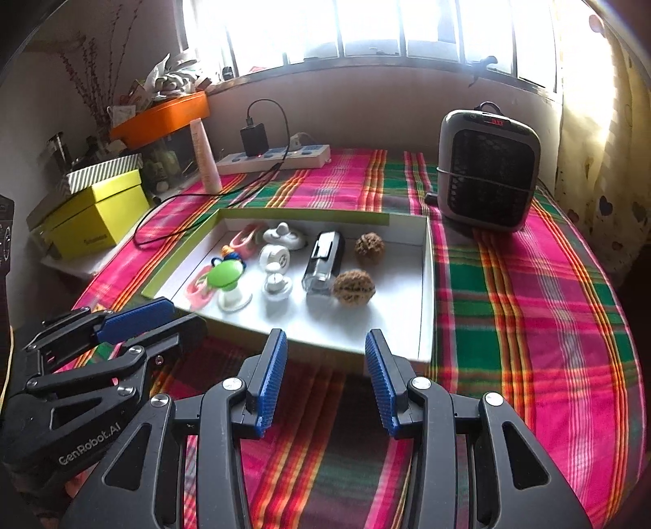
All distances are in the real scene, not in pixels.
point-to-point distance the point at [156, 357]–the point at [347, 315]	0.14 m
front-most of the point at [252, 313], the point at [156, 357]	the point at [156, 357]
measured depth of the point at [407, 308]	0.19 m
